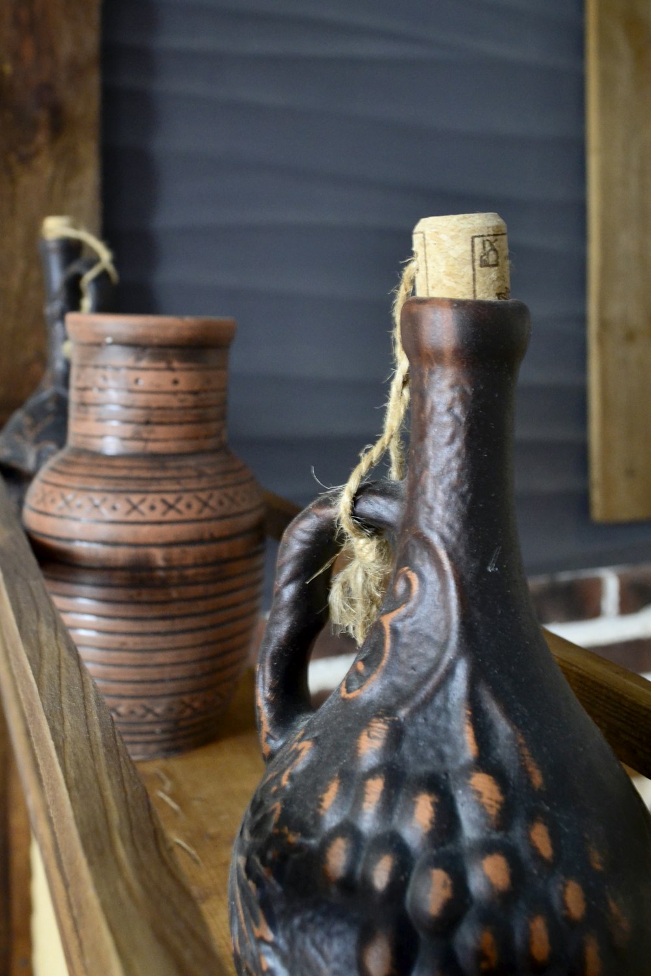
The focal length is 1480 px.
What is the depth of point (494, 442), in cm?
38.1
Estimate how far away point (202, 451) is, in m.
0.58
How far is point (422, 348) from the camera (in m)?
0.38
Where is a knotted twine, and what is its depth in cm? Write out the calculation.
Position in the image: (356, 537)
Edges: (350, 634), (412, 259)
Span in pixels = sqrt((412 - 350)^2 + (634 - 259)^2) = 380 px
True span ≈ 10.9 cm
Depth = focal length * true span / span in pixels = 1480 * 10.9 / 380 = 42.5 cm
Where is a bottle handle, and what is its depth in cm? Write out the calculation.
Position in the image: (306, 606)
Edges: (265, 760), (367, 483)
Span in pixels = sqrt((367 - 265)^2 + (760 - 483)^2) = 295 px
True span ≈ 8.5 cm
Depth = focal length * true span / span in pixels = 1480 * 8.5 / 295 = 42.6 cm
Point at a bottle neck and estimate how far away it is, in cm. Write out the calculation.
Position in the image: (463, 437)
Edges: (461, 302), (463, 587)
Span in pixels = sqrt((463 - 461)^2 + (587 - 302)^2) = 285 px
True span ≈ 7.3 cm
Depth = focal length * true span / span in pixels = 1480 * 7.3 / 285 = 37.9 cm
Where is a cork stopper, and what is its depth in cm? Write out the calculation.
Position in the image: (461, 257)
Edges: (414, 249), (508, 263)
Span in pixels = sqrt((508 - 414)^2 + (263 - 249)^2) = 95 px
True span ≈ 2.4 cm
Depth = focal length * true span / span in pixels = 1480 * 2.4 / 95 = 37.4 cm
